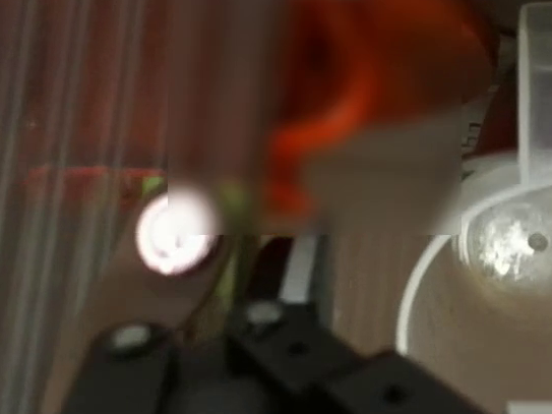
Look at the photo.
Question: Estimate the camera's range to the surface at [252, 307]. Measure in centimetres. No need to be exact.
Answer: Somewhere near 12cm.

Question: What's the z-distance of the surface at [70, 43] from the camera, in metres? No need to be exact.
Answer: The camera is 0.15m from the surface at [70, 43].

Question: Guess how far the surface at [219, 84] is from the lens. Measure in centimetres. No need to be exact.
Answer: Somewhere near 15cm.

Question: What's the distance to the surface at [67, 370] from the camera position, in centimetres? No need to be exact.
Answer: Roughly 14cm from the viewpoint.

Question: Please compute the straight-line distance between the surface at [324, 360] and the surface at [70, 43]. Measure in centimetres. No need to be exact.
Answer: About 9cm, straight-line.

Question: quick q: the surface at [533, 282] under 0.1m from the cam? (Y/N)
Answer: N.

